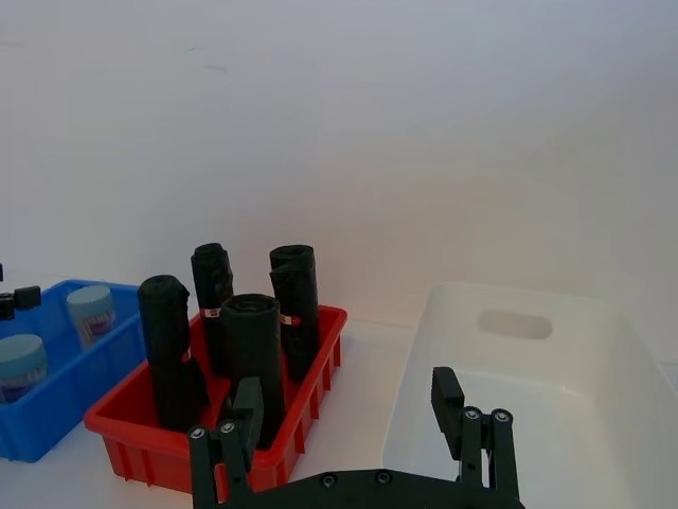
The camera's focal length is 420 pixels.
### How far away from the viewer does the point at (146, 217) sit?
About 67.3 cm.

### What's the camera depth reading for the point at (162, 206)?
About 65.5 cm.

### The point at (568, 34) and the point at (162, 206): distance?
About 58.2 cm.

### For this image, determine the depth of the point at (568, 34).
About 42.3 cm.

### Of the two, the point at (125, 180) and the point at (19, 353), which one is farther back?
The point at (125, 180).

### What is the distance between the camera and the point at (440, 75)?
About 47.3 cm.

